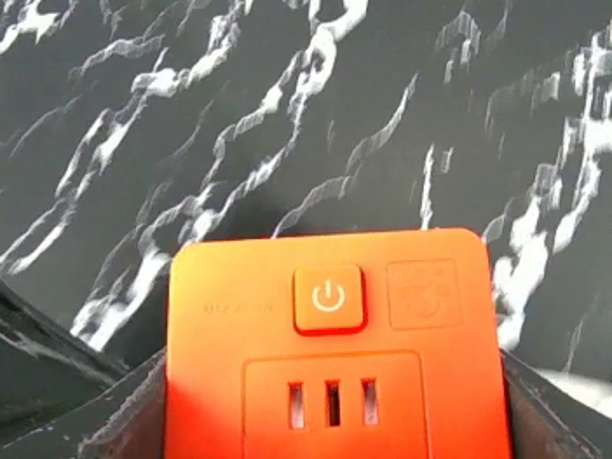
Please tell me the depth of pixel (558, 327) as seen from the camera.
26.6 cm.
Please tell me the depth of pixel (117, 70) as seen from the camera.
35.0 cm.
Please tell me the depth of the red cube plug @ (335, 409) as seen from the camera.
11.7 cm.
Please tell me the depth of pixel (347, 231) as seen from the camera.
29.7 cm.
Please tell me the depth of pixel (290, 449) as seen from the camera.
11.2 cm.
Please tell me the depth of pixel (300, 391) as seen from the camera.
11.8 cm.
